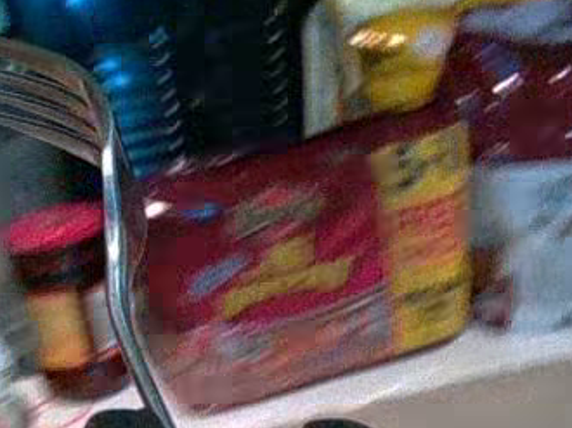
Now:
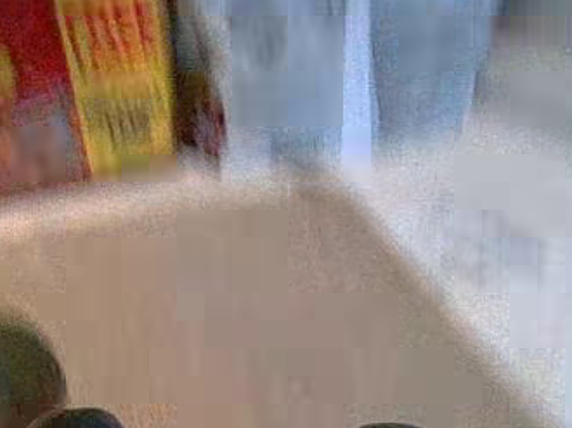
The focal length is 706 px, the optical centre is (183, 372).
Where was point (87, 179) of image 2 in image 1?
[394, 353]
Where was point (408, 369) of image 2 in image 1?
out of view
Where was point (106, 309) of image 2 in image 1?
out of view
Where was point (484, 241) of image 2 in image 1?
out of view
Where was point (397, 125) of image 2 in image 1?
out of view
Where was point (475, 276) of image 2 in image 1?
out of view
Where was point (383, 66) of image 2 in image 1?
out of view
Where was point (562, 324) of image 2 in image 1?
out of view
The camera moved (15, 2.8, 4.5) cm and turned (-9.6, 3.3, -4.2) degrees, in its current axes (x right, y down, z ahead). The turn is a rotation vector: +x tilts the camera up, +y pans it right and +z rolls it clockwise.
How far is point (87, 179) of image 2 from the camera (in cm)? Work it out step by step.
Same point in image 1: (394, 353)
Lens distortion: small
Without the rotation = (394, 353) rotated by (9.6, -3.3, 4.2) degrees = (359, 248)
Shift in x = 359 - 87 = 272 px
Pixels from centre = 359 - 183 = 176 px
Depth = (focal length * move right - pixels from centre * move ahead) / shift = (706 * 15 - 176 * 4.5) / 272 = (10590 - 792) / 272 = 9798 / 272 = 36.0 cm
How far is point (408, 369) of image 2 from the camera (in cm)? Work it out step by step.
Same point in image 1: out of view, so can't triangulate
Depth: about 21.6 cm
